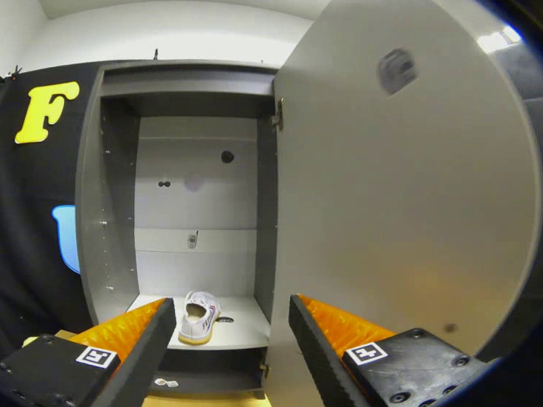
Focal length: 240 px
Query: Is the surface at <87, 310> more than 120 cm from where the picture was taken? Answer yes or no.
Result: No
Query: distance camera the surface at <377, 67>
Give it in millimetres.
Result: Depth: 168 mm.
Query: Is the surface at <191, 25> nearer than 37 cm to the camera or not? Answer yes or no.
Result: No
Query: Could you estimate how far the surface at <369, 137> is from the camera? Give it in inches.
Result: It's 7.8 in away.
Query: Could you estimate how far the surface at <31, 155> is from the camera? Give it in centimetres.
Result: Roughly 52.8 cm.
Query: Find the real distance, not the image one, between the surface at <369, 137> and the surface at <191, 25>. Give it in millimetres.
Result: It comes to 1265 mm.
